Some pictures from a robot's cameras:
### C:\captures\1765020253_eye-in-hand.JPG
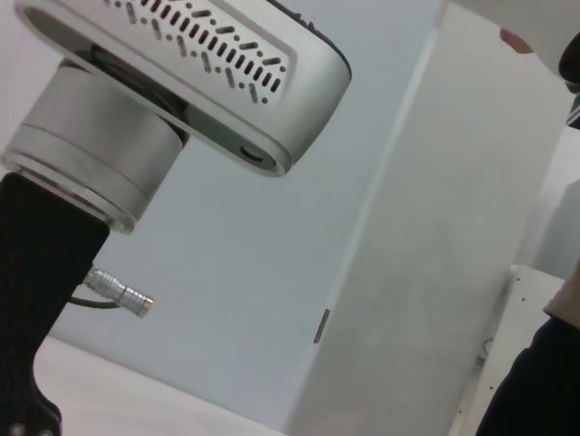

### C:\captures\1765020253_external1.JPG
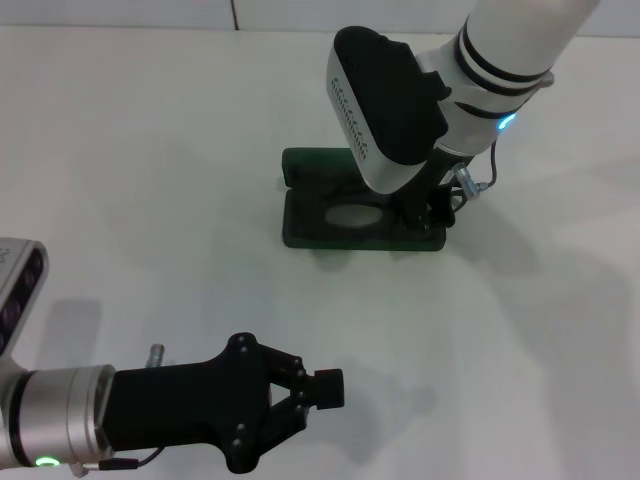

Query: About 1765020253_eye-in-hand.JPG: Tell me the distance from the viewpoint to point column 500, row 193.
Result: 167 centimeters.
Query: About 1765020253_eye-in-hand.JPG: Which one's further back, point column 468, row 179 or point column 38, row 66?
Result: Point column 468, row 179.
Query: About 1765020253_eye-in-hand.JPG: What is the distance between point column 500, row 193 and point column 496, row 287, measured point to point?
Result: 23 centimeters.
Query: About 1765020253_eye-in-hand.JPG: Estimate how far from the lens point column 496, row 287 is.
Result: 171 centimeters.
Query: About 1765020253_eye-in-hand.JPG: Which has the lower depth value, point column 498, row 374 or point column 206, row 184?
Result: Point column 206, row 184.
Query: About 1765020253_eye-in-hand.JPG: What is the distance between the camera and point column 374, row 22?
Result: 82 centimeters.
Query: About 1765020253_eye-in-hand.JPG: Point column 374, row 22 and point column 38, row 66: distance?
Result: 39 centimeters.
